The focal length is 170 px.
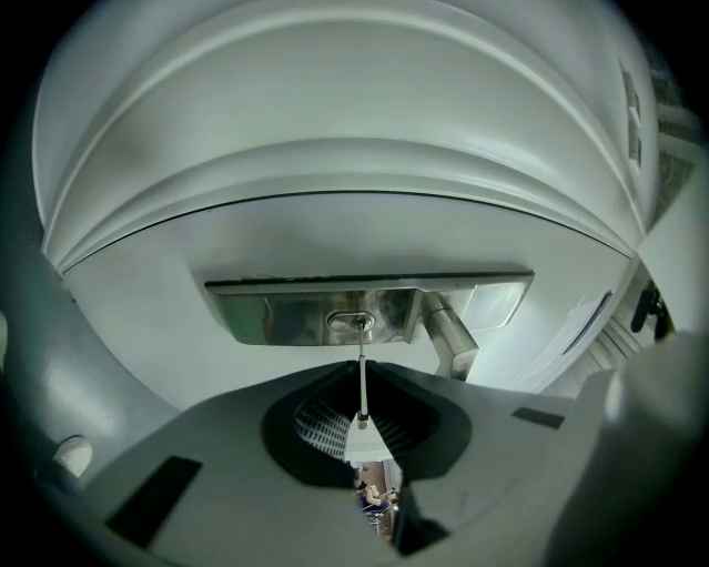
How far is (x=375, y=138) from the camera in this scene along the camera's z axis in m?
0.072

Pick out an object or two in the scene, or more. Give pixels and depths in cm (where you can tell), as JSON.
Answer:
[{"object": "keyhole", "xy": [351, 323], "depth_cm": 13.7}, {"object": "key", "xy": [361, 388]}, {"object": "shiny lock plate", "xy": [276, 317], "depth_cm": 13.1}, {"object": "door handle", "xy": [448, 332], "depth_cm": 11.2}]

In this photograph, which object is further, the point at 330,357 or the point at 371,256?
the point at 330,357

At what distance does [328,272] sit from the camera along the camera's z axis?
0.403ft

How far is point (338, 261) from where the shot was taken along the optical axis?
0.389 feet

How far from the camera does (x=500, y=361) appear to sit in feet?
0.818

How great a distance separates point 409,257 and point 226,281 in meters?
0.150

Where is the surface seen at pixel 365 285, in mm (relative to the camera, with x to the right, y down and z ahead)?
(8, 2, 122)

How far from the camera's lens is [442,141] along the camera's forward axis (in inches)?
2.78

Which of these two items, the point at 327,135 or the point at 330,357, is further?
the point at 330,357

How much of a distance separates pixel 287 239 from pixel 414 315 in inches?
4.52

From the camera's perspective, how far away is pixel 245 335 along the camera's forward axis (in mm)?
143

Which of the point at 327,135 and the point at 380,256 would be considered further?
the point at 380,256

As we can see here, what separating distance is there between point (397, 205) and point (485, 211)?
0.071m

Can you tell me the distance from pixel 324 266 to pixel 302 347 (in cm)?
10.9

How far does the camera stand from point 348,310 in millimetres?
130

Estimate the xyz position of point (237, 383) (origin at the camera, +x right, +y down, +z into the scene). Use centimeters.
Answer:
(-18.7, 16.1, 21.5)

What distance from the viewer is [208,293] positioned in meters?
0.125
